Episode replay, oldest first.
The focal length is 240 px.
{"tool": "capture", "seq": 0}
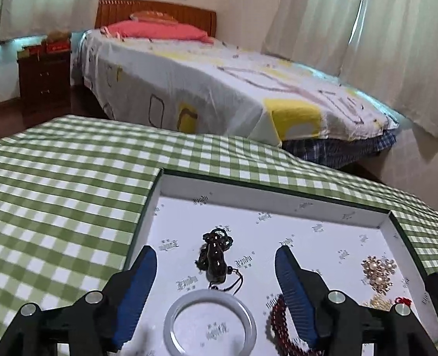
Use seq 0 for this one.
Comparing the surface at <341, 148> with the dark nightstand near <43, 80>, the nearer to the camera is the surface at <341, 148>.
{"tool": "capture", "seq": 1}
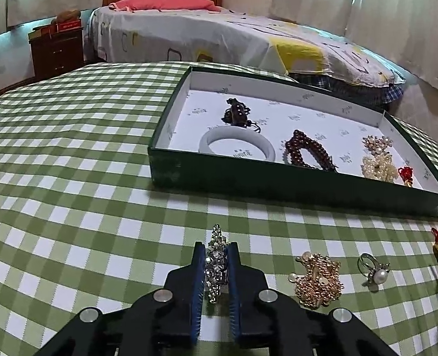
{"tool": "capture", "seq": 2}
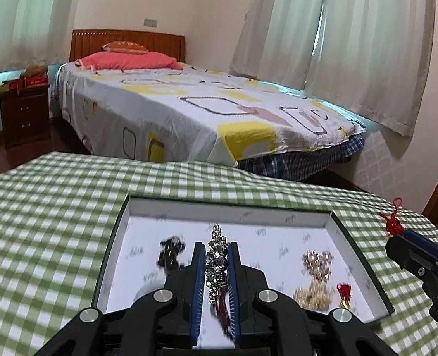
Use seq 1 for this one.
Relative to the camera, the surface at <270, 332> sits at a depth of 6.2 centimeters.
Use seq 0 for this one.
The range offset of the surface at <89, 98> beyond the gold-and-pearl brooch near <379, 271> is 154.6 centimeters.
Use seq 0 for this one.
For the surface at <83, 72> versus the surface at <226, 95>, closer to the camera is the surface at <226, 95>.
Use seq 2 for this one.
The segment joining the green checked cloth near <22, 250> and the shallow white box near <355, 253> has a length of 46.0 centimeters.
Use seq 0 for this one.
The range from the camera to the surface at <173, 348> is 13.3 centimeters.
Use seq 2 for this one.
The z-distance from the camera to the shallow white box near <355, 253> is 29.5 centimeters.
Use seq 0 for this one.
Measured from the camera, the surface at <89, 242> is 19.4 centimeters away.
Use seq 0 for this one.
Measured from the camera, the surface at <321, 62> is 155.4 centimeters away.
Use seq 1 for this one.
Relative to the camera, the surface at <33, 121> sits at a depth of 23.5 centimeters.
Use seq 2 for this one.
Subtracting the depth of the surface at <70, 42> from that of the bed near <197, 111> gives -94.3 centimeters.
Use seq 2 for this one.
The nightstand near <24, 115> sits 138.7 centimeters from the camera.
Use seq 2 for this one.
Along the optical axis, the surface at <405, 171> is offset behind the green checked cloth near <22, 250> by 110.1 centimeters.
